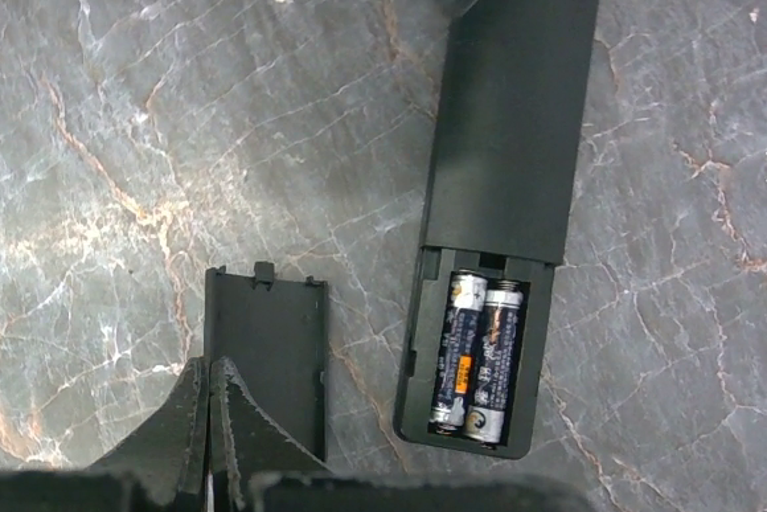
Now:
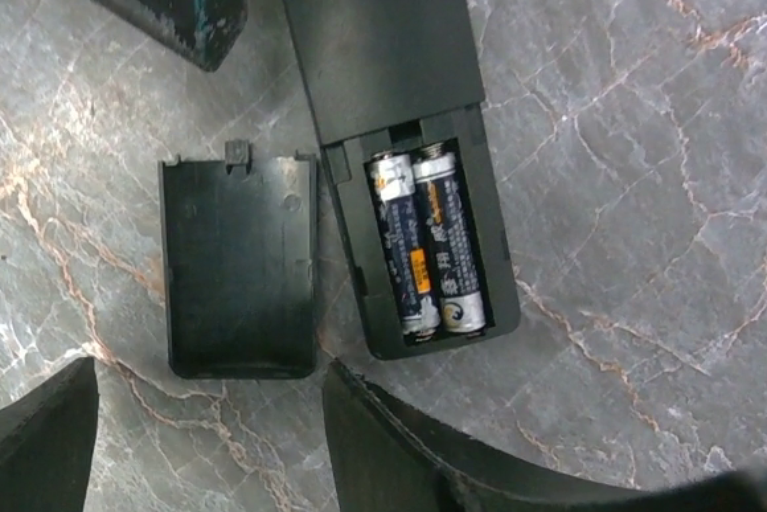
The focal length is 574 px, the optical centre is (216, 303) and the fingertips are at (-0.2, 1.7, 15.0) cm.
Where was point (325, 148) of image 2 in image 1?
[425, 249]
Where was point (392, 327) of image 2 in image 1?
[422, 411]
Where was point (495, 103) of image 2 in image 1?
[571, 264]
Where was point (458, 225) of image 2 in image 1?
[507, 350]
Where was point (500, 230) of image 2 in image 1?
[537, 368]
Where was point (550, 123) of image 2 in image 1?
[614, 292]
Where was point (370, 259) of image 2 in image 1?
[427, 349]
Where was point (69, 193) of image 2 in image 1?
[204, 236]
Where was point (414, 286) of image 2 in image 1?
[453, 384]
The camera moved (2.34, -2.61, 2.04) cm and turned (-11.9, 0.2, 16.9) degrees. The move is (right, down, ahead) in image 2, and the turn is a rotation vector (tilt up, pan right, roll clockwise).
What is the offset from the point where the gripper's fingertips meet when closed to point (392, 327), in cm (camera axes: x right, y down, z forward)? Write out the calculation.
In image 1: (422, 411)
Lens distortion: small
With the camera's turn undone = (422, 411) rotated by (11.9, -0.2, -16.9) degrees = (423, 229)
Disparity in y = 229 − 327 = -98 px
Pixels from centre = 229 − 303 = -74 px
Depth = (focal length × move down − pixels from centre × move ahead) / disparity = (574 × (-2.61) − (-74) × 2.04) / (-98) = (-1498.14 − (-150.96)) / (-98) = -1347.18 / (-98) = 13.7 cm
Right of the camera = (x − centre x) × depth / focal length = (392 − 216) × 13.7 / 574 = 4.2 cm
Down from the camera = (y − centre y) × depth / focal length = (327 − 303) × 13.7 / 574 = 0.6 cm
From the fingertips = (right, down, depth) − fingertips = (4.2, 0.6, 13.7) − (-0.2, 1.7, 15.0) = (4.4, -1.1, -1.3) cm
Is that point where the fingertips would close? maybe
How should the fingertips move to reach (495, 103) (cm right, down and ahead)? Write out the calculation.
In image 1: (571, 264)
Lens distortion: small
With the camera's turn undone = (571, 264) rotated by (11.9, -0.2, -16.9) degrees = (542, 34)
Disparity in y = 34 − 103 = -69 px
Pixels from centre = 34 − 303 = -269 px
Depth = (focal length × move down − pixels from centre × move ahead) / disparity = (574 × (-2.61) − (-269) × 2.04) / (-69) = (-1498.14 − (-548.76)) / (-69) = -949.38 / (-69) = 13.8 cm
Right of the camera = (x − centre x) × depth / focal length = (495 − 216) × 13.8 / 574 = 6.7 cm
Down from the camera = (y − centre y) × depth / focal length = (103 − 303) × 13.8 / 574 = -4.8 cm
From the fingertips = (right, down, depth) − fingertips = (6.7, -4.8, 13.8) − (-0.2, 1.7, 15.0) = (6.9, -6.5, -1.2) cm
Is that point where the fingertips would close? no
